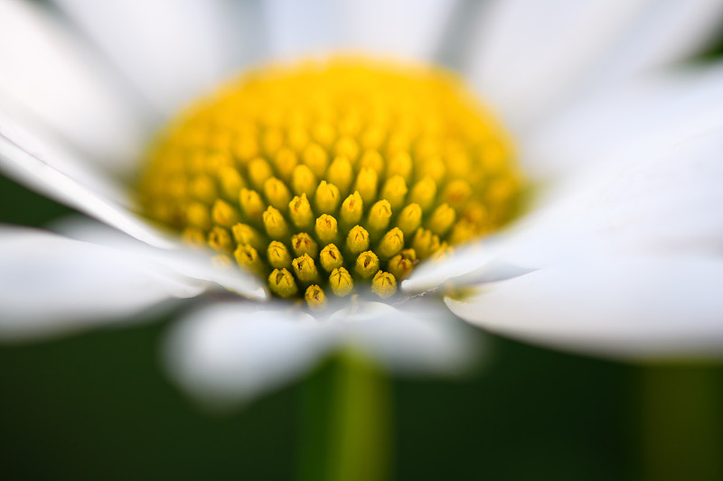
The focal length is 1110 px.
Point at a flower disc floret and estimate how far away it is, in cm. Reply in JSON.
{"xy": [333, 175], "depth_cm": 4.4}
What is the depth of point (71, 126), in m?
0.054
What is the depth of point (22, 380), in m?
0.058
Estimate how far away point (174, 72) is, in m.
0.059
